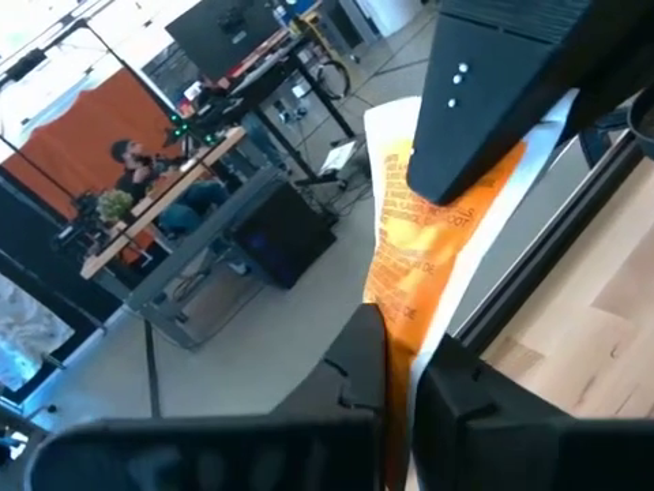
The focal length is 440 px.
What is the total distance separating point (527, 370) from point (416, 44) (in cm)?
452.8

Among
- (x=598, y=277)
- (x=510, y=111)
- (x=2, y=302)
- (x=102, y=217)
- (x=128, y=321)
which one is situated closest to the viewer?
(x=510, y=111)

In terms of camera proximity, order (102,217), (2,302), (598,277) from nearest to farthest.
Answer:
(598,277), (102,217), (2,302)

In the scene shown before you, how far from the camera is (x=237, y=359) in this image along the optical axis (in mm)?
2508

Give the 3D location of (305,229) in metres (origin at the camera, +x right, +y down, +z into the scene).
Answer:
(-0.119, -0.093, 2.652)

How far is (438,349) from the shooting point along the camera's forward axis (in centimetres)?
8.0

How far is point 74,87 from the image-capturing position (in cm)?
331.5

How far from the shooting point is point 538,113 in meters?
0.076

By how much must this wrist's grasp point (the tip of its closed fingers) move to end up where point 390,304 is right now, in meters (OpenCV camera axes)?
(-0.004, -0.007, -0.015)

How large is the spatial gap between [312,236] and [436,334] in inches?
102.50

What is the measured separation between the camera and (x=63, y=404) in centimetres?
382.3

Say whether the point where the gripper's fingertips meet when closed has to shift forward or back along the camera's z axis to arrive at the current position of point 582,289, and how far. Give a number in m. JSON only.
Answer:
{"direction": "forward", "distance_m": 0.241}

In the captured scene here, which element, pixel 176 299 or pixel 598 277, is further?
pixel 176 299

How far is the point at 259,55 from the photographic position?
318.6cm

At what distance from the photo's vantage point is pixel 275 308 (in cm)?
263.9

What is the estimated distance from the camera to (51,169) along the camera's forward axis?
3.193m

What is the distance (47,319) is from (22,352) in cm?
31.8

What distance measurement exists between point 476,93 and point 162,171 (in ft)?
10.365

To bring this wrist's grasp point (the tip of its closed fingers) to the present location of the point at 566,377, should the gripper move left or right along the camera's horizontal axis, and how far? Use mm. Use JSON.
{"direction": "right", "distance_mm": 157}

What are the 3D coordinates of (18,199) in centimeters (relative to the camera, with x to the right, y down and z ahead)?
(-232.3, -34.5, 346.4)

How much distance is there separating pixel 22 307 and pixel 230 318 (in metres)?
2.028

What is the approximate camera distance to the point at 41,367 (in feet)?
12.706

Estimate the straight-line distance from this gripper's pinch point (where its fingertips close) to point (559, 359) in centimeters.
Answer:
27.4

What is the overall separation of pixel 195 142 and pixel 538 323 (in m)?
2.960

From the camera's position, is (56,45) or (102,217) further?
(56,45)

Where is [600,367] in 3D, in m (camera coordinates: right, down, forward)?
(0.193, 0.086, 0.297)

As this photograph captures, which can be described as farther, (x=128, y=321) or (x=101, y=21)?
(x=128, y=321)
